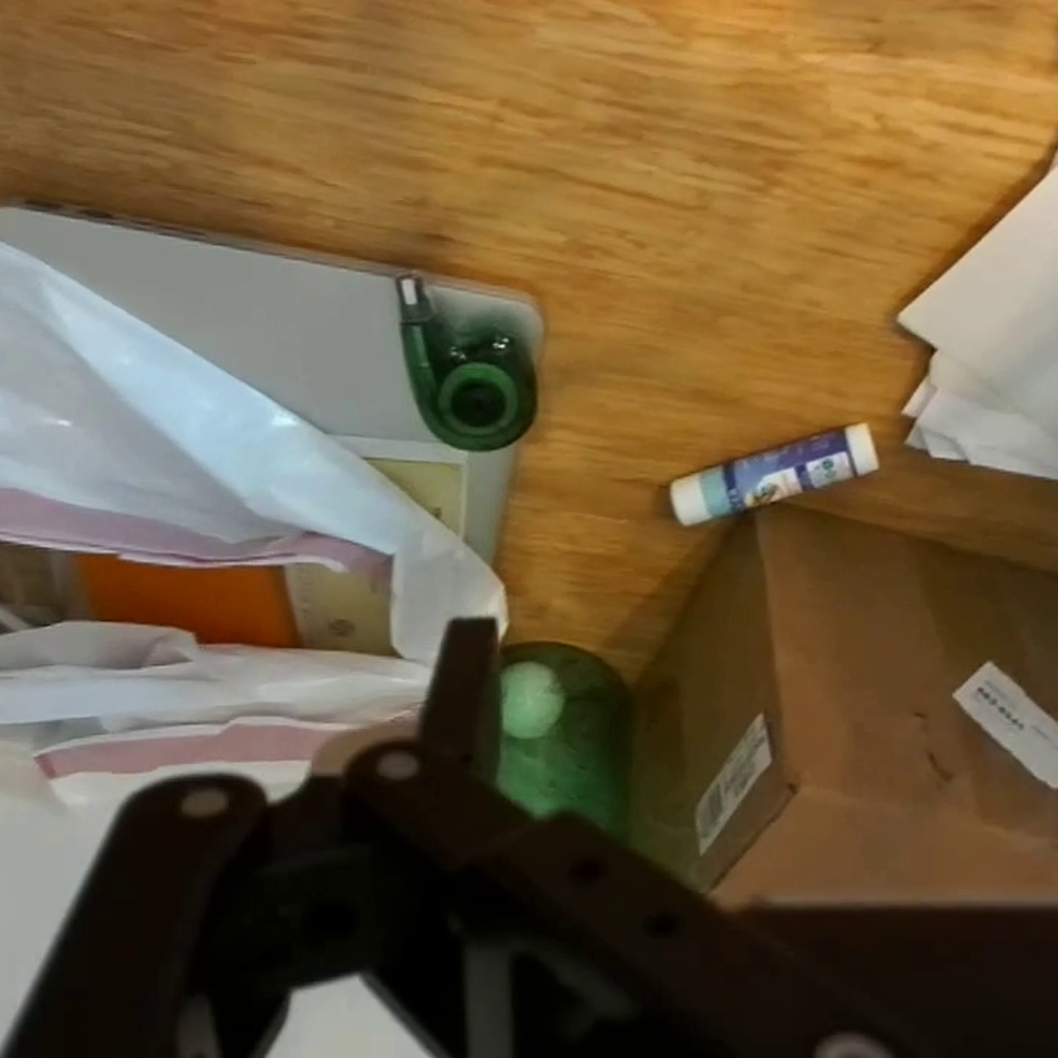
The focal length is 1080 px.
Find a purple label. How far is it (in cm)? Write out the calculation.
Pixel: (772, 473)
Endpoints: (725, 488), (849, 452)
Apparent size = sqrt((849 - 725)^2 + (488 - 452)^2) = 129 px
True size ≈ 5.8 cm
Distance = focal length * true size / apparent size = 1080 * 5.8 / 129 = 48.6 cm
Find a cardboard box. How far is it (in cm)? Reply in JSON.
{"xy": [905, 661], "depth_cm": 47.6}
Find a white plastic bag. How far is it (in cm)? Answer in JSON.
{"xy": [127, 398], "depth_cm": 44.4}
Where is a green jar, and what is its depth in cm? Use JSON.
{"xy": [567, 733], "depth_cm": 60.3}
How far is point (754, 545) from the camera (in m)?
0.51
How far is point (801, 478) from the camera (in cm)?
49.1
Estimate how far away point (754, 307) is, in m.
0.45
